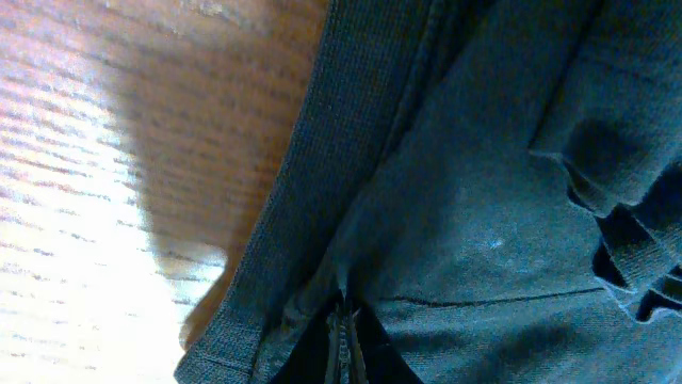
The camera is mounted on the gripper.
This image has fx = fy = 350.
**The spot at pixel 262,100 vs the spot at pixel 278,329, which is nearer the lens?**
spot at pixel 262,100

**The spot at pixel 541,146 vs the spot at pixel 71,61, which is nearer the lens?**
spot at pixel 71,61

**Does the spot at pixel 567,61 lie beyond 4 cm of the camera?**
yes

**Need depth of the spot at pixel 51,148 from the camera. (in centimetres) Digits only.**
6.6

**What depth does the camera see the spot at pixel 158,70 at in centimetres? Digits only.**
6.3

